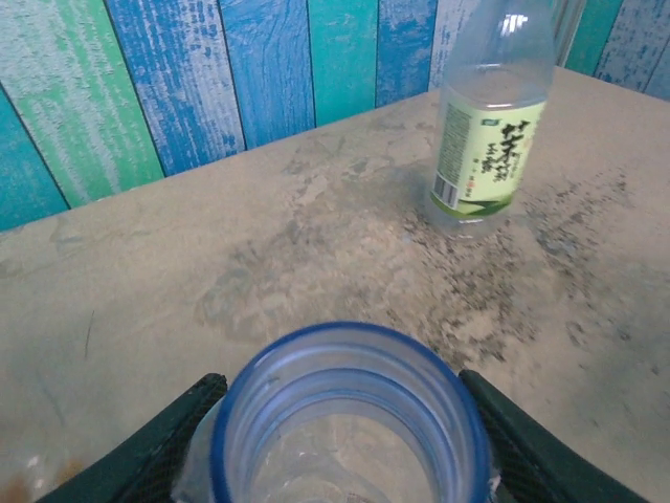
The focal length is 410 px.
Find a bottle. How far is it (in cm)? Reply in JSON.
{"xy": [498, 70], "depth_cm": 24.4}
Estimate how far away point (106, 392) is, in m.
0.246
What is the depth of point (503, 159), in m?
0.283
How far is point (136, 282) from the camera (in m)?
0.311
